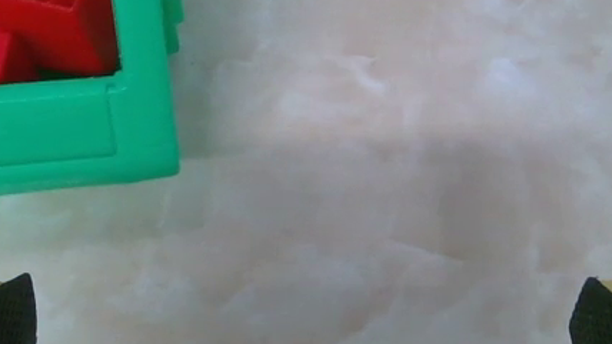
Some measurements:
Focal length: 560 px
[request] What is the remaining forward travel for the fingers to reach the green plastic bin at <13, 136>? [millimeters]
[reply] Roughly 49 mm.
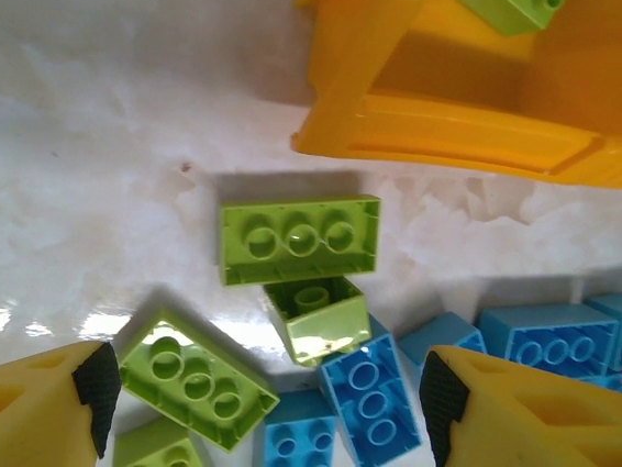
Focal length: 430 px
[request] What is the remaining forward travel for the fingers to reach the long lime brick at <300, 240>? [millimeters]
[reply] Roughly 79 mm.
